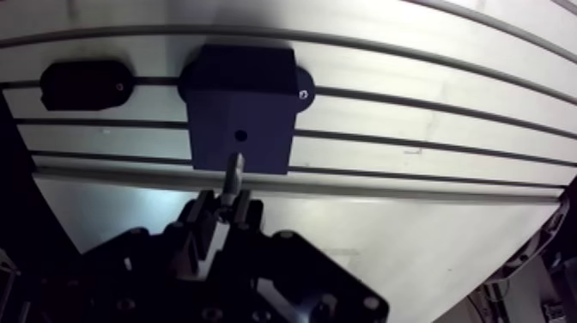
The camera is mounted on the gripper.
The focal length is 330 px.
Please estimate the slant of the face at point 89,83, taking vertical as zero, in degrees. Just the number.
71

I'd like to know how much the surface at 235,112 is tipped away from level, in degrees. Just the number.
1

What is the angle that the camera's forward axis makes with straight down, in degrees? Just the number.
44

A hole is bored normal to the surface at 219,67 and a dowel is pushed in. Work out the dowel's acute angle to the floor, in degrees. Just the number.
1

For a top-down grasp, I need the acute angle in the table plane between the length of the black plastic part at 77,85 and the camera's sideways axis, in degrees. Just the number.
7

